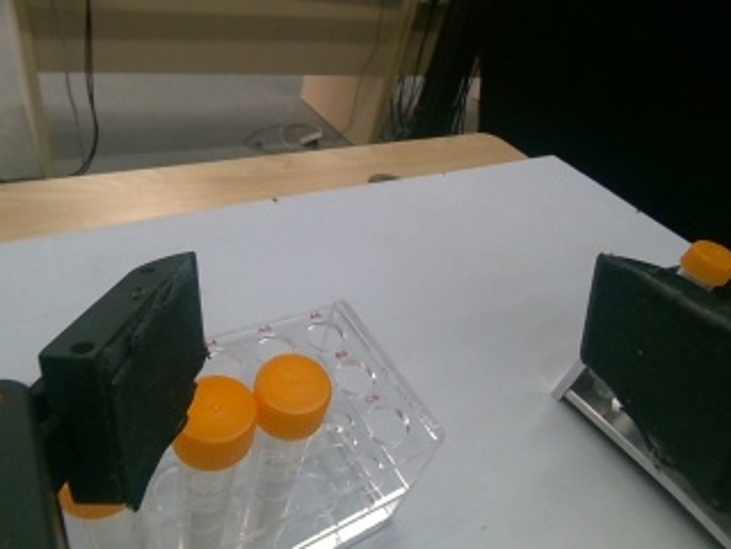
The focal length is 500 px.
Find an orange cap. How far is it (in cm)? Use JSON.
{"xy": [293, 385], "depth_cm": 13.2}
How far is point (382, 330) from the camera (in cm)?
32.9
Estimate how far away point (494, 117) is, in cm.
149.9
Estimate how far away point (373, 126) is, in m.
1.906
